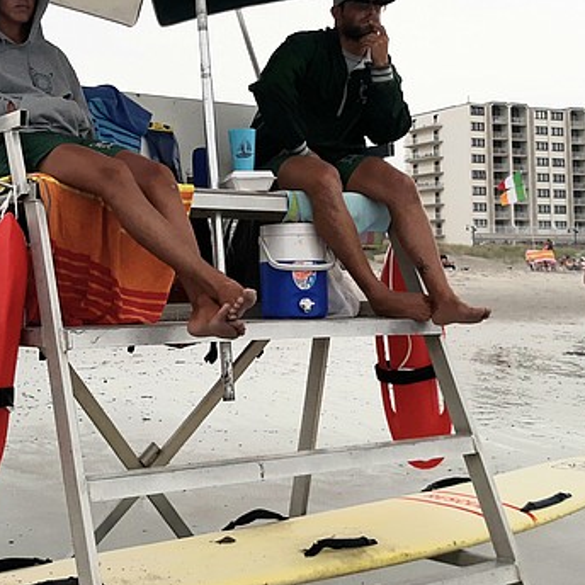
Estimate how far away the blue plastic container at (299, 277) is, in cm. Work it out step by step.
Edges: (295, 223), (295, 319)
True size ~ 30.1 cm
Size in pixels = 319 - 223 = 96 px
Focal length ~ 980 px
Depth = focal length * true size / size in pixels = 980 * 30.1 / 96 = 307.3 cm
